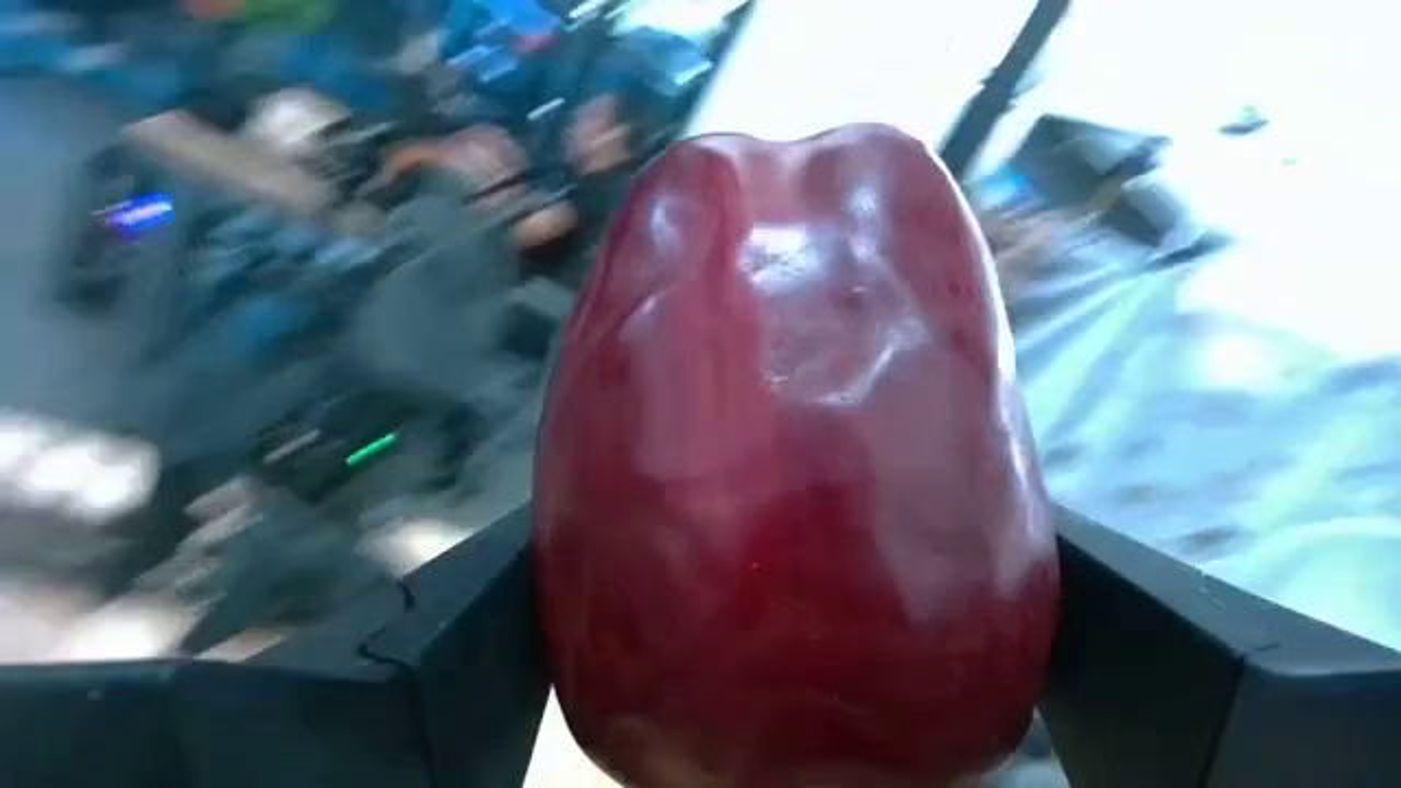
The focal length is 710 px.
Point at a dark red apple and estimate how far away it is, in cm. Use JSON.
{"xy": [795, 539], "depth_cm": 6.9}
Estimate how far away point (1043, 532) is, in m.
0.078
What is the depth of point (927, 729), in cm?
7.2
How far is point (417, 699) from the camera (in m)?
0.062
